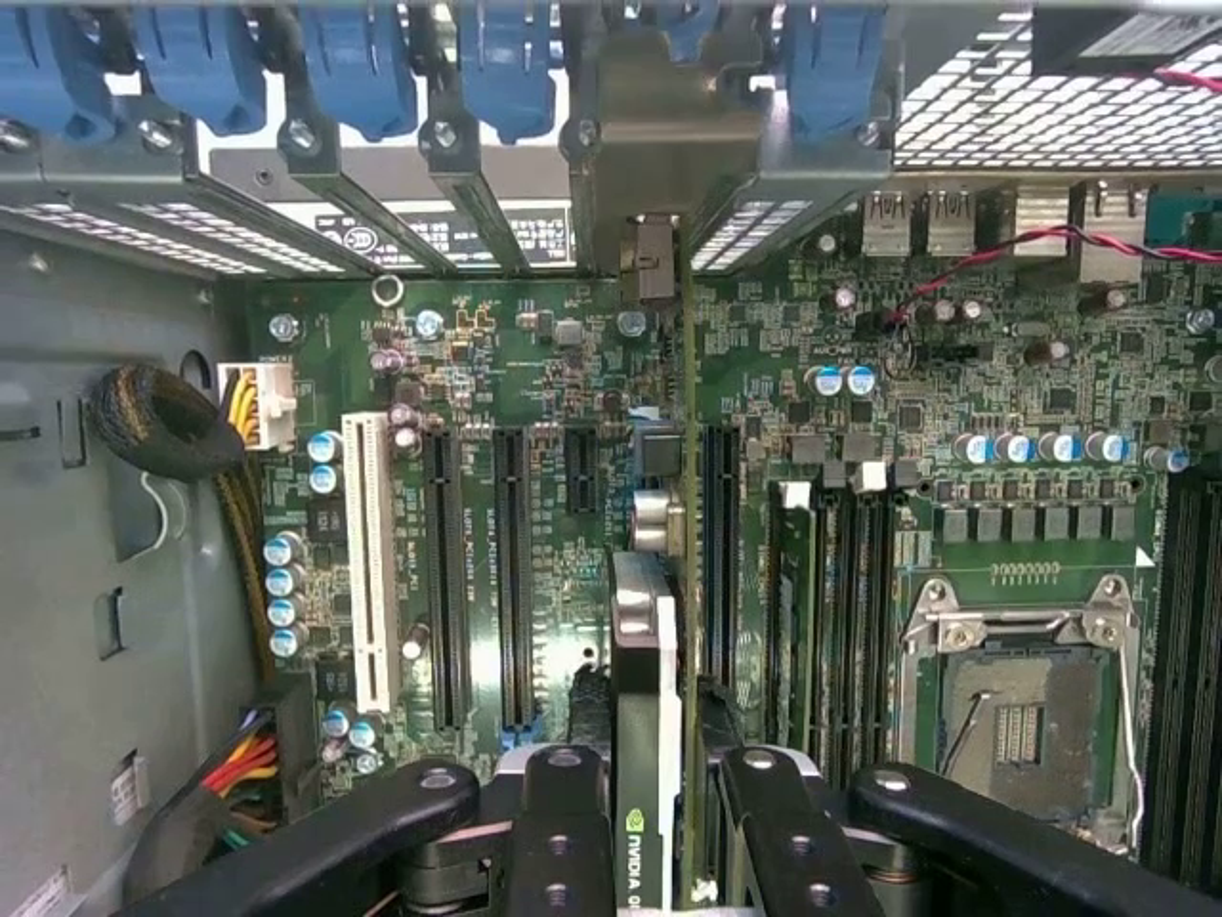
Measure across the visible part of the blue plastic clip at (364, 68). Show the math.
Real span ≈ 1.2 cm
Edge pixels: (312, 80), (405, 59)
Apparent span = √((405 - 312)² + (80 - 59)²) = 95 px
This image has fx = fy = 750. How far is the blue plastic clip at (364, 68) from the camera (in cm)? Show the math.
Distance = focal length × real span / apparent span = 750 × 1.2 / 95 = 9.5 cm
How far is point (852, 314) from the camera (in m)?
0.220
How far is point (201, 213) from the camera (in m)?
0.129
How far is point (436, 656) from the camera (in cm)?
22.6
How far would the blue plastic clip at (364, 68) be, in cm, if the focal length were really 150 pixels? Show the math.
Distance = focal length × real span / apparent span = 150 × 1.2 / 95 = 1.9 cm
